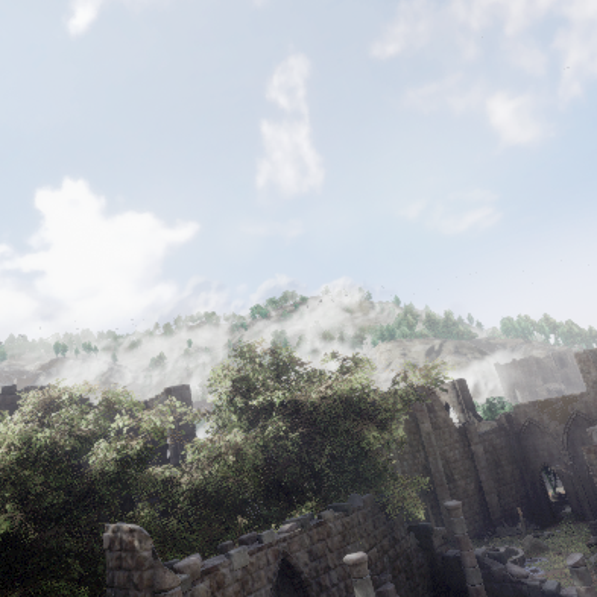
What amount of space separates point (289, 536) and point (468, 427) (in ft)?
116

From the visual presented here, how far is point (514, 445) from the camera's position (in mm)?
48426

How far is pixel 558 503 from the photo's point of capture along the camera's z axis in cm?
5514

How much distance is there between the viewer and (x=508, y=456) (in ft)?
158

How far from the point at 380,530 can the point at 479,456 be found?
3057 cm

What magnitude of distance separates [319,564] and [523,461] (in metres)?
38.4

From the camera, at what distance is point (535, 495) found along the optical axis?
47581mm

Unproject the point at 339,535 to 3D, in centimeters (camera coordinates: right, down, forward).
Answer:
(131, 773, 1743)

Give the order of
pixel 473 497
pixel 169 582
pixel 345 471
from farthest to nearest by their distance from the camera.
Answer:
pixel 473 497 → pixel 345 471 → pixel 169 582

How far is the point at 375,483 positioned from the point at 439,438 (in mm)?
26449

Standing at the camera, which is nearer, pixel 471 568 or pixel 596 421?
pixel 471 568

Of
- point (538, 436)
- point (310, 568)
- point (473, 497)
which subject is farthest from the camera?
point (538, 436)

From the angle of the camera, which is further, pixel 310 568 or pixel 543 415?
pixel 543 415

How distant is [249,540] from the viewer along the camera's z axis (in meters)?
15.0

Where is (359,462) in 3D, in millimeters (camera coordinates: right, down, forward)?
(2366, 6409, 20594)

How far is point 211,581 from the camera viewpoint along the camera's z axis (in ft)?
42.1

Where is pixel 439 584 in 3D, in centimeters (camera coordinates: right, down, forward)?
(559, 1126, 2147)

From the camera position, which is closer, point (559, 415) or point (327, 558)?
point (327, 558)

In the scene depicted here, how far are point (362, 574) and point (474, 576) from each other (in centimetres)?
717

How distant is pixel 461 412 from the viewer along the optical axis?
5367cm

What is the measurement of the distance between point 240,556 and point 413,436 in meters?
33.3

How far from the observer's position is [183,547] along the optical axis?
1818 centimetres

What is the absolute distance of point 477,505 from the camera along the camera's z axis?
45.2 meters
